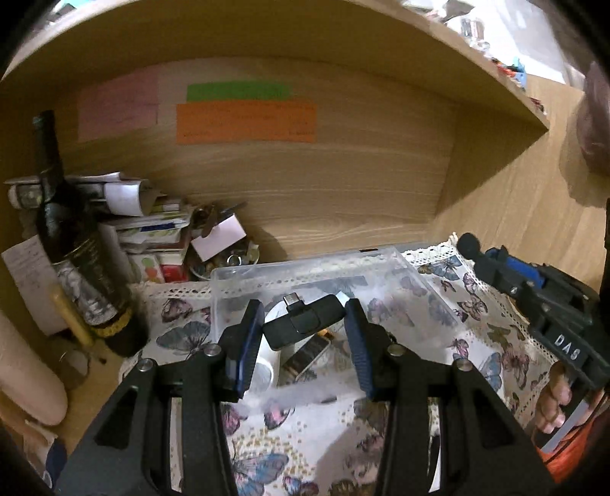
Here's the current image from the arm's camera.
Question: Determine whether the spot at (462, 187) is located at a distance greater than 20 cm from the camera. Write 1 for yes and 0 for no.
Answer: 1

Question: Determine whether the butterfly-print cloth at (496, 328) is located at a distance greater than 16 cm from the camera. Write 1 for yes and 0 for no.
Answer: 1

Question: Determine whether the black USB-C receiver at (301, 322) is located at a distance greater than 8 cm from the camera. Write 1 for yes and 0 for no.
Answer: 1

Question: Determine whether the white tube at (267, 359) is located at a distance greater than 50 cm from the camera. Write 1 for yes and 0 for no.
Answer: 0

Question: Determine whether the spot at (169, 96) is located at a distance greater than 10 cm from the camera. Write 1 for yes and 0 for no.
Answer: 1

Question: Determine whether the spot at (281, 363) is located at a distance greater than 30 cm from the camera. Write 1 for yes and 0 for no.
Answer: 0

